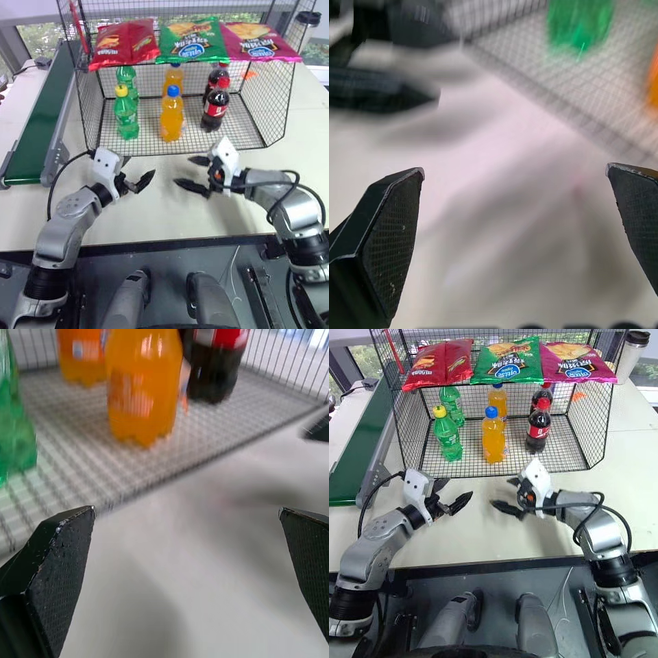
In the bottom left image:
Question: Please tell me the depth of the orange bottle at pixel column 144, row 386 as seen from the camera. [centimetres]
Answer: 21.1cm.

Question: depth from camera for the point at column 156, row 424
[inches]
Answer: 9.4in.

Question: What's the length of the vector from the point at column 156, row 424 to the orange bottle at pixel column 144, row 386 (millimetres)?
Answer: 37mm.

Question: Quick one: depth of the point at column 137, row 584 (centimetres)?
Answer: 14.9cm.

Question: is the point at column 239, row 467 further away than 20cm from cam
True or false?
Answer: True.

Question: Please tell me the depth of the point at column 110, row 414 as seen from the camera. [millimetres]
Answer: 239mm.

